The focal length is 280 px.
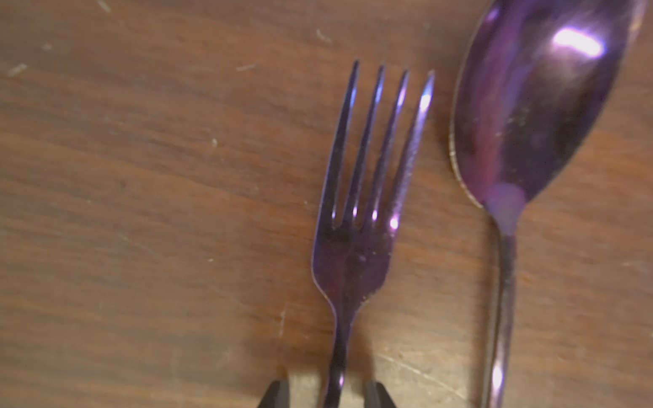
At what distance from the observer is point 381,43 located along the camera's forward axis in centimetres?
8.4

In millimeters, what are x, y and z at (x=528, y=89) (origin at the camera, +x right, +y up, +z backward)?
(56, 30, -81)

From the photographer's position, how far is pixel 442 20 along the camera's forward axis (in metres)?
0.08

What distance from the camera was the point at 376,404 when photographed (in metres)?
0.08

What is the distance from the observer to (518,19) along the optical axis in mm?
78

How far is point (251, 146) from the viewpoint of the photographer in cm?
8.4

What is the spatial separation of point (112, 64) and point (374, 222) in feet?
0.28

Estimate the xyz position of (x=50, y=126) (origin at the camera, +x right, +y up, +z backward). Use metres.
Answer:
(-0.078, 0.020, -0.080)

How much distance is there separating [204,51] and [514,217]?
104 millimetres

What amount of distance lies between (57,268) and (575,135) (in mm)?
159

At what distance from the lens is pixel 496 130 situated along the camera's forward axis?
0.277 feet

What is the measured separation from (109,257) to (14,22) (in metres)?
0.06

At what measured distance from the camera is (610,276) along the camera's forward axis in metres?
0.10

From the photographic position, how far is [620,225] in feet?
0.32

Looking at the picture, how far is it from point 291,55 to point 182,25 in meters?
0.03

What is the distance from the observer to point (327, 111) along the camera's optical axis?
0.09m

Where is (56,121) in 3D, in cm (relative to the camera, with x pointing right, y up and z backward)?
(-7.6, 2.2, -8.0)

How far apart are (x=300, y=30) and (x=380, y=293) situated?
0.256ft
